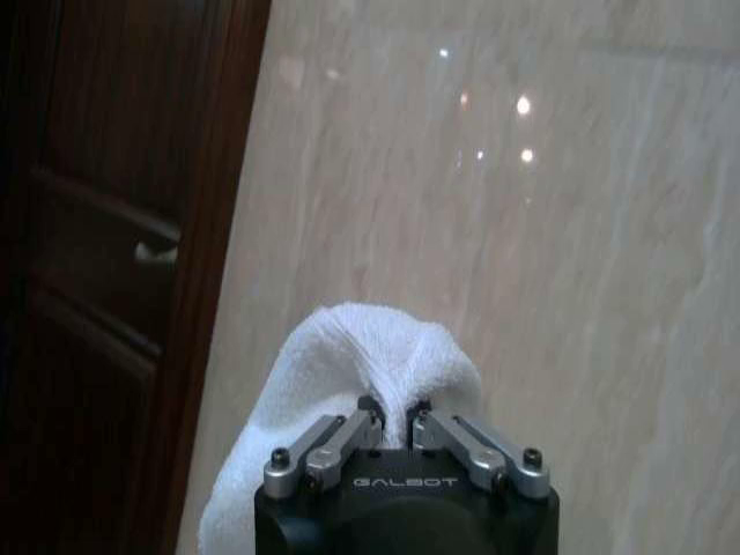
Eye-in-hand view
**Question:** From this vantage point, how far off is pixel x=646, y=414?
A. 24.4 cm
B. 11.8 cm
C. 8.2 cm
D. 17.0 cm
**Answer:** A

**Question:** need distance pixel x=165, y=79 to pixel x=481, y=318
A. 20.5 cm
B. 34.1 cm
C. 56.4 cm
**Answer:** C

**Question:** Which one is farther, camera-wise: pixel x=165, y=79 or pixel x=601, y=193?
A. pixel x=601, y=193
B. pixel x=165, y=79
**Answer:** B

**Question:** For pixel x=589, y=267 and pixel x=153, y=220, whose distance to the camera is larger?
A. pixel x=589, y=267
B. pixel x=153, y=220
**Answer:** B

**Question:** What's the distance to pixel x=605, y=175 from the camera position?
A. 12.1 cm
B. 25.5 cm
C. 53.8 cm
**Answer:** B

